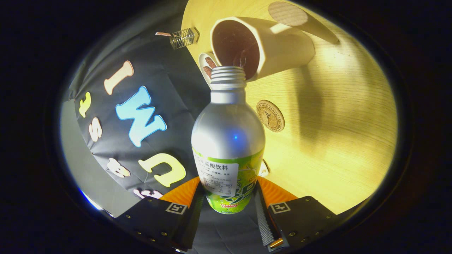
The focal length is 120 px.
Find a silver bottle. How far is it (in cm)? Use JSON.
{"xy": [228, 134], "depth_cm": 7.3}
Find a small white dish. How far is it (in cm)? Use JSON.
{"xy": [206, 55], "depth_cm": 31.7}
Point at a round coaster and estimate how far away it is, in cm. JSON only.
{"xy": [269, 113], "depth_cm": 28.0}
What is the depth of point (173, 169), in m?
0.66
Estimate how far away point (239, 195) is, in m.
0.10
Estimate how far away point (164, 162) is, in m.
0.64
